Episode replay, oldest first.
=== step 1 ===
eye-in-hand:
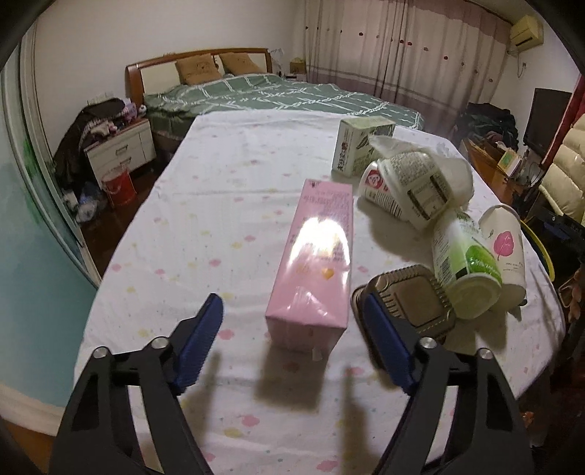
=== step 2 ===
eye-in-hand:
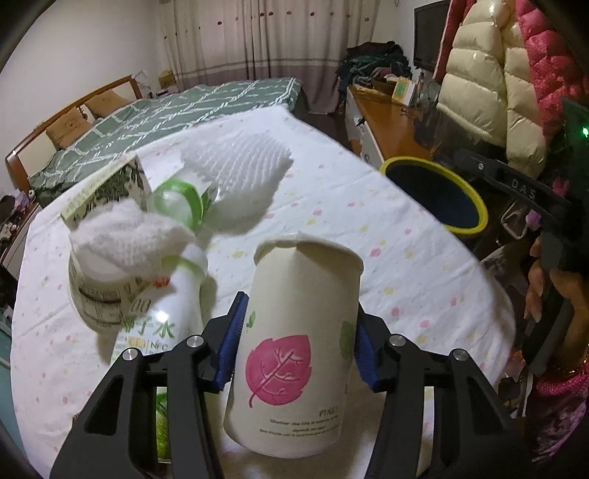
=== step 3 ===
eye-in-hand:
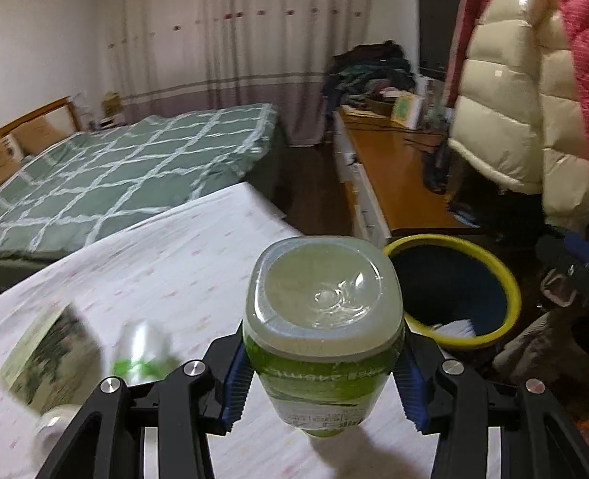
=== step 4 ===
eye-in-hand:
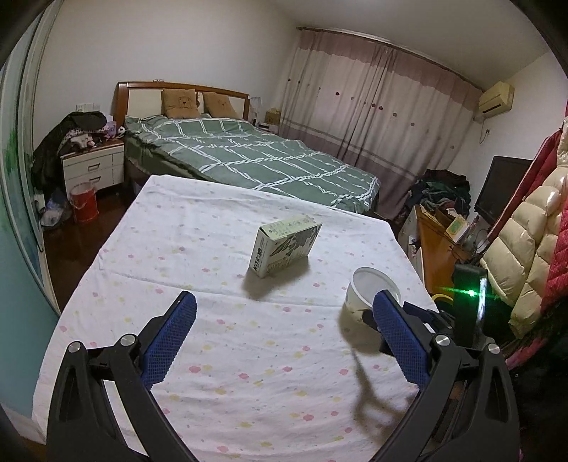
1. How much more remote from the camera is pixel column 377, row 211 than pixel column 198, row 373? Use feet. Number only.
8.9
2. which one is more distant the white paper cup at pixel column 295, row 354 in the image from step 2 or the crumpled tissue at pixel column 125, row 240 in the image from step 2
crumpled tissue
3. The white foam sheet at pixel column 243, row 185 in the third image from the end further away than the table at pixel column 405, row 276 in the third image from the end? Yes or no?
yes
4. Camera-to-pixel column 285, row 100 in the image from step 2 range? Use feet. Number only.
3.8
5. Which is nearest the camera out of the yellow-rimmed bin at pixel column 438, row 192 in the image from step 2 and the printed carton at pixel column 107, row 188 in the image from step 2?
printed carton
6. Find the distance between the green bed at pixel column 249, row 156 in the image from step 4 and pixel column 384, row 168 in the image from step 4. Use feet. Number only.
6.8
